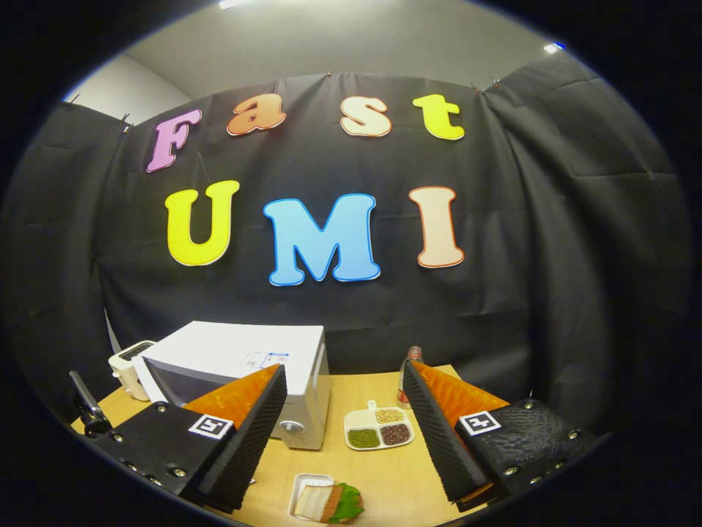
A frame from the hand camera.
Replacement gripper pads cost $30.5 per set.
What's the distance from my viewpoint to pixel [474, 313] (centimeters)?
74.0 cm
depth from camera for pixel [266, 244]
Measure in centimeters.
70.4 cm
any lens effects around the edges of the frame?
fisheye distortion and dark vignetted corners
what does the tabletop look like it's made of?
light wood or wood laminate
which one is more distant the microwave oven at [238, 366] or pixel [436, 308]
pixel [436, 308]
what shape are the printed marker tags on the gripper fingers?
roughly square
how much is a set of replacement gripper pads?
A set costs $30.5.
